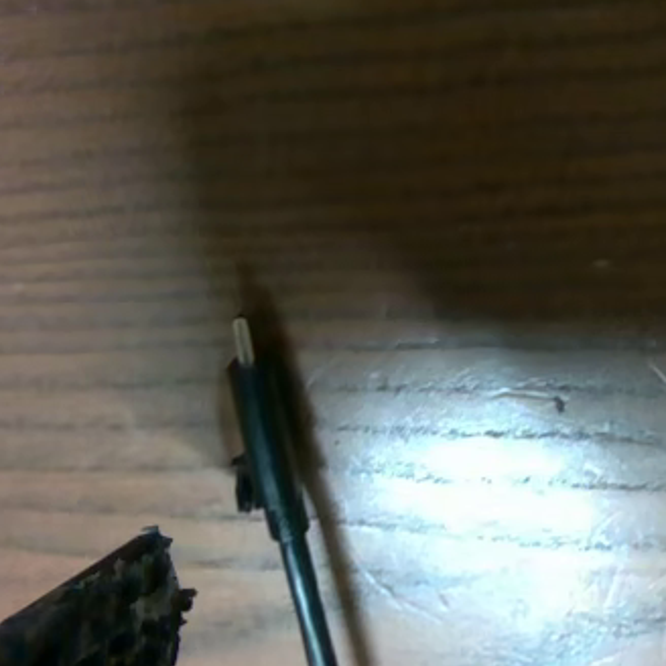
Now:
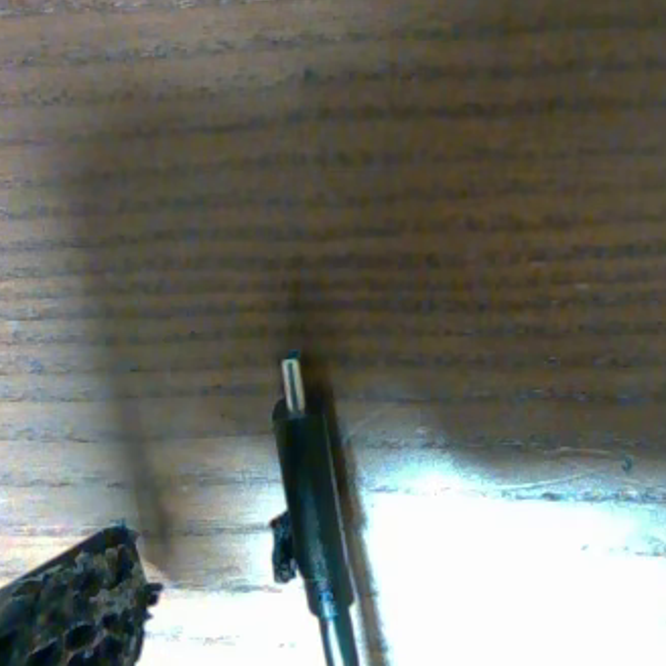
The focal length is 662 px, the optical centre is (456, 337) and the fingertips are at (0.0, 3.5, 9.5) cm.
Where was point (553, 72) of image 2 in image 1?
[476, 50]
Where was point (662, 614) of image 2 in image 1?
[599, 540]
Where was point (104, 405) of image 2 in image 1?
[98, 357]
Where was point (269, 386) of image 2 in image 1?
[227, 341]
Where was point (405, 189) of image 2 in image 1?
[344, 163]
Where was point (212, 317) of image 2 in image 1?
[178, 279]
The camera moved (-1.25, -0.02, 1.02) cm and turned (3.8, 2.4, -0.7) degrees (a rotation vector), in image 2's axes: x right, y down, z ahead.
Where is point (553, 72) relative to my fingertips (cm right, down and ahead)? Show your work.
Match in image 1: (476, 50)
Lens distortion: small
Without the rotation = (476, 50) rotated by (-3.8, -2.4, 0.7) degrees = (451, 101)
Parallax in x = 451 - 553 = -102 px
Pixels from centre = 451 - 456 = -5 px
Depth = (focal length · move right - pixels from centre · move ahead) / parallax = (662 · (-1.25) - (-5) · 1.02) / (-102) = (-827.5 - (-5.1)) / (-102) = -822.4 / (-102) = 8.1 cm
Right of the camera = (x - centre x) · depth / focal length = (553 - 456) · 8.1 / 662 = 1.2 cm
Down from the camera = (y - centre y) · depth / focal length = (72 - 337) · 8.1 / 662 = -3.2 cm
From the fingertips = (right, down, depth) - fingertips = (1.2, -3.2, 8.1) - (0.0, 3.5, 9.5) = (1.2, -6.7, -1.4) cm
Between the fingers? no
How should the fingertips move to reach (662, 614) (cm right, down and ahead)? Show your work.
Match in image 1: (599, 540)
Lens distortion: small
Without the rotation = (599, 540) rotated by (-3.8, -2.4, 0.7) degrees = (570, 589)
Parallax in x = 570 - 662 = -92 px
Pixels from centre = 570 - 456 = 114 px
Depth = (focal length · move right - pixels from centre · move ahead) / parallax = (662 · (-1.25) - 114 · 1.02) / (-92) = (-827.5 - 116.28) / (-92) = -943.78 / (-92) = 10.3 cm
Right of the camera = (x - centre x) · depth / focal length = (662 - 456) · 10.3 / 662 = 3.2 cm
Down from the camera = (y - centre y) · depth / focal length = (614 - 337) · 10.3 / 662 = 4.3 cm
From the fingertips = (right, down, depth) - fingertips = (3.2, 4.3, 10.3) - (0.0, 3.5, 9.5) = (3.2, 0.8, 0.8) cm
Between the fingers? maybe
